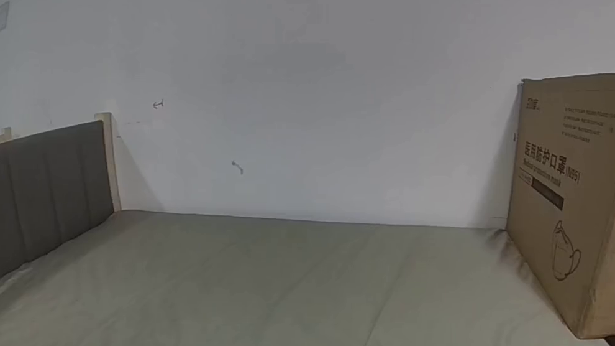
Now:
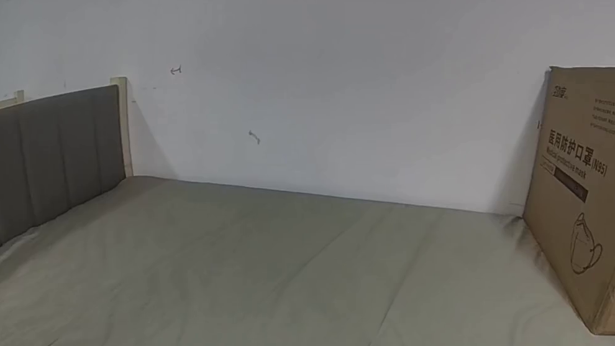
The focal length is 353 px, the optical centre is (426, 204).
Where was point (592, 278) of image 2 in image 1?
[573, 283]
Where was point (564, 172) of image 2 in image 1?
[541, 182]
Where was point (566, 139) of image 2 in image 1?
[541, 150]
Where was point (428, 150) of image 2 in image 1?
[408, 170]
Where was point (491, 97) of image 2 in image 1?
[465, 114]
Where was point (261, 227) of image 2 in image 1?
[247, 255]
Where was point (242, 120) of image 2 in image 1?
[225, 151]
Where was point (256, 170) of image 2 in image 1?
[241, 199]
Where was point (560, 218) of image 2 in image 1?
[540, 227]
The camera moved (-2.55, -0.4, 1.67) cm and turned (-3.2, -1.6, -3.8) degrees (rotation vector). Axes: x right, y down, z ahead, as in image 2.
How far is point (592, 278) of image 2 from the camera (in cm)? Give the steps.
Match in image 1: (573, 283)
Lens distortion: too large to triangulate
Depth ~ 65.1 cm
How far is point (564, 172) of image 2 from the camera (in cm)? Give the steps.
Match in image 1: (541, 182)
Lens distortion: too large to triangulate
Depth ~ 85.9 cm
